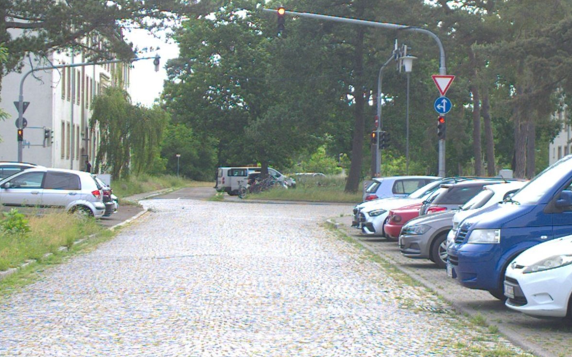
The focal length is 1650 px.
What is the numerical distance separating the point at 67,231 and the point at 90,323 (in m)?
17.5

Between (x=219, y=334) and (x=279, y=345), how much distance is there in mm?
991

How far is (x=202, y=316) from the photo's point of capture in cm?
1719

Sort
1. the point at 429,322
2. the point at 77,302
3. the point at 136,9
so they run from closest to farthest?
1. the point at 429,322
2. the point at 77,302
3. the point at 136,9

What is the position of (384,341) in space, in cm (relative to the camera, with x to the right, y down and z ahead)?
(93, 153, 1556)

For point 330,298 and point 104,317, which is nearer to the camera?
point 104,317

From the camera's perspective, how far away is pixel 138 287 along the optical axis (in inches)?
844

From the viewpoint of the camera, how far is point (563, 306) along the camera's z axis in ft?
56.2

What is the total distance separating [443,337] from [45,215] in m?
19.6

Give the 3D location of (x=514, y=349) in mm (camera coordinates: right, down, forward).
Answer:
(2157, 1603, 15568)

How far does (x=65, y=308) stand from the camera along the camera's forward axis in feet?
61.2

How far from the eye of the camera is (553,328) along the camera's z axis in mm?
17786

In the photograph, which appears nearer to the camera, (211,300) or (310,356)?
(310,356)

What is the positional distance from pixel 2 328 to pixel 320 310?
12.9 ft

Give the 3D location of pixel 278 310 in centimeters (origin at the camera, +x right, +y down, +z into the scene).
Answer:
(-9, 146, 1828)

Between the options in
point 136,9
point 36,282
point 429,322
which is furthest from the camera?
point 136,9

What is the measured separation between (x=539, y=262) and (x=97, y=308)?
4.95 metres

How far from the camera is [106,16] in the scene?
60.7 meters

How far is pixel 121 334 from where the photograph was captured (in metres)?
15.7

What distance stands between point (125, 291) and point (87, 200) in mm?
21841

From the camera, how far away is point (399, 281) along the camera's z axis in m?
24.6

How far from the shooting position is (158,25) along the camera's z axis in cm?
6000

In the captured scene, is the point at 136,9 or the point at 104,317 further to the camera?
the point at 136,9
